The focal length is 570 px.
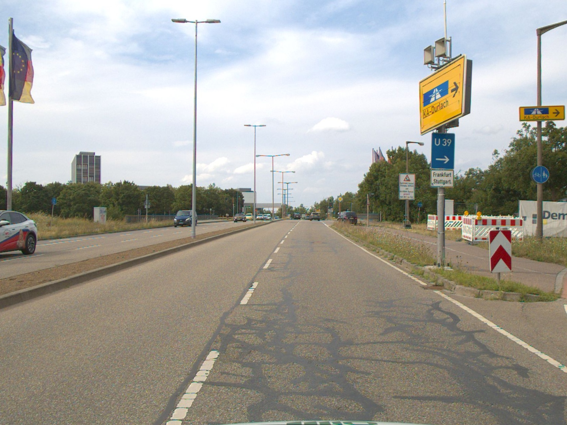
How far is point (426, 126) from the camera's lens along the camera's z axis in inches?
593

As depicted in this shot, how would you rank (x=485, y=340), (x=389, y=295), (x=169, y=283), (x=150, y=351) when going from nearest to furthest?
(x=150, y=351) < (x=485, y=340) < (x=389, y=295) < (x=169, y=283)

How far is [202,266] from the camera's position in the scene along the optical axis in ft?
50.0

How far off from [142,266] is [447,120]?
857 centimetres

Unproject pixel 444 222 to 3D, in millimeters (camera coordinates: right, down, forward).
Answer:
(10689, 654, 37731)

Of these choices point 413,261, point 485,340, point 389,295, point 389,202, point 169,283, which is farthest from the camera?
point 389,202

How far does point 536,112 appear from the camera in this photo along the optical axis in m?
20.2

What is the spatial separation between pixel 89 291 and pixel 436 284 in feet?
22.5

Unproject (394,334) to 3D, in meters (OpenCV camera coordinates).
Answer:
(1.38, 1.44, 7.06)

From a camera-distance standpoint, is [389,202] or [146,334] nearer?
[146,334]

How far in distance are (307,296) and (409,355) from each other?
415 cm

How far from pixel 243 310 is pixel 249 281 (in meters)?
3.56

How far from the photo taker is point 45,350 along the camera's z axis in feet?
20.3

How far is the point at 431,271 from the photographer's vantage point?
13.4m

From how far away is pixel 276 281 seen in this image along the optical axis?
477 inches

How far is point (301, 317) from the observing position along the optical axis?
8.05 metres

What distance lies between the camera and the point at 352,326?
7.65 m

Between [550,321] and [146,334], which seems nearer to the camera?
[146,334]

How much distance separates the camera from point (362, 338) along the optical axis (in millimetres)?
6913

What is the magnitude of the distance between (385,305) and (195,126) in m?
20.5

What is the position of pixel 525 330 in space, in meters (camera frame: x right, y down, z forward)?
(3.21, 1.49, 7.52)

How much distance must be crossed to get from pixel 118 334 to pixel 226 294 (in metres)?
3.47

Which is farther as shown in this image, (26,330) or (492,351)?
(26,330)
